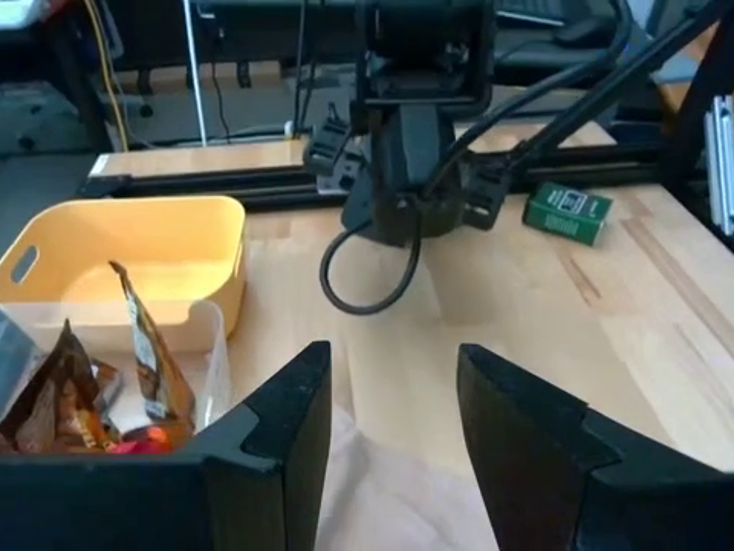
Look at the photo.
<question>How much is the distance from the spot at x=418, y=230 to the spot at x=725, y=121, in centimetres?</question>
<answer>48.7 centimetres.</answer>
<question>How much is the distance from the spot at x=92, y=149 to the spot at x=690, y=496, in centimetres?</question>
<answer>307.0 centimetres.</answer>
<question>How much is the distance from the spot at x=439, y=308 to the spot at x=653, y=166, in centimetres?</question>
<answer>39.1 centimetres.</answer>
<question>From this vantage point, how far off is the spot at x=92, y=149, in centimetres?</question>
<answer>261.0 centimetres.</answer>
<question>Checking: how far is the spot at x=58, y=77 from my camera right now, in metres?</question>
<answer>2.074 metres.</answer>
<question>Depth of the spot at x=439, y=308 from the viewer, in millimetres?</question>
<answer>502 millimetres.</answer>
